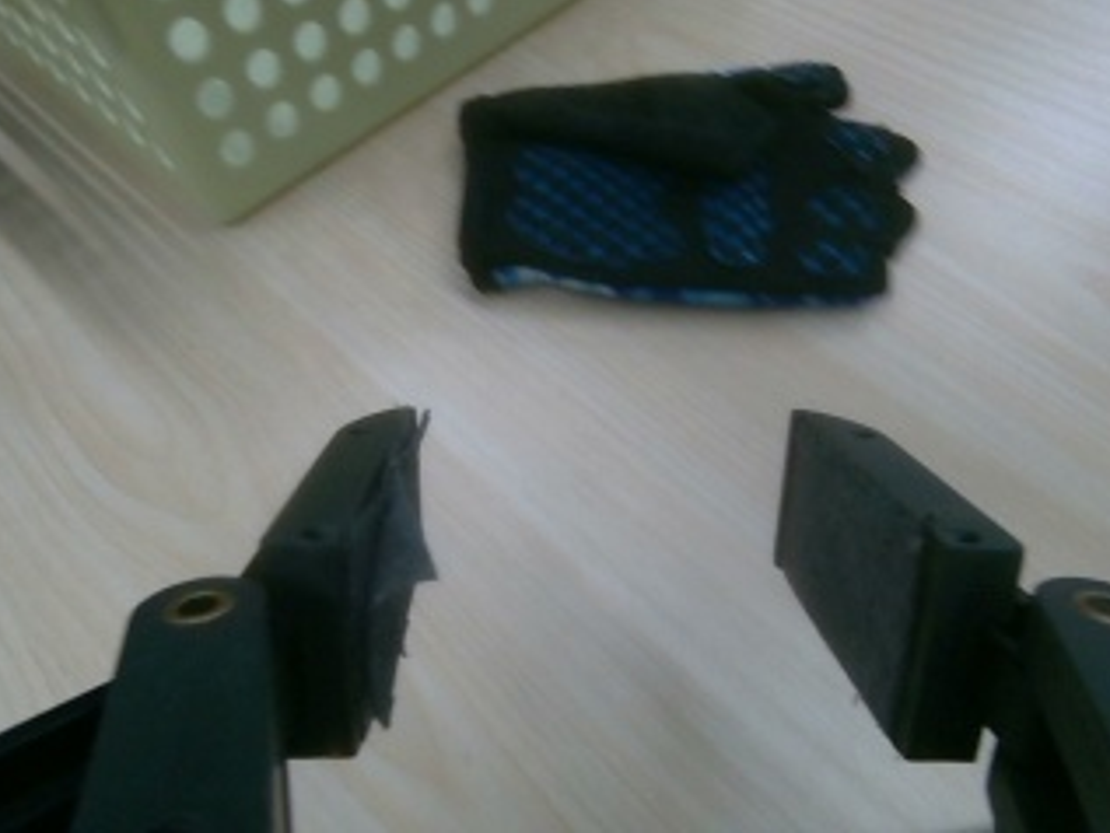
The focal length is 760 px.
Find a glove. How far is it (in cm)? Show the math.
Position in the image: (684, 187)
Edge pixels: (463, 185), (898, 185)
Size in the image = 898 - 463 = 435 px
Actual size ~ 11.6 cm
Distance from the camera = focal length * actual size / size in the image = 760 * 11.6 / 435 = 20.3 cm
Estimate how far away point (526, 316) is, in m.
0.193
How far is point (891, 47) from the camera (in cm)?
24.2
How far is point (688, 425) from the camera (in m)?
0.175
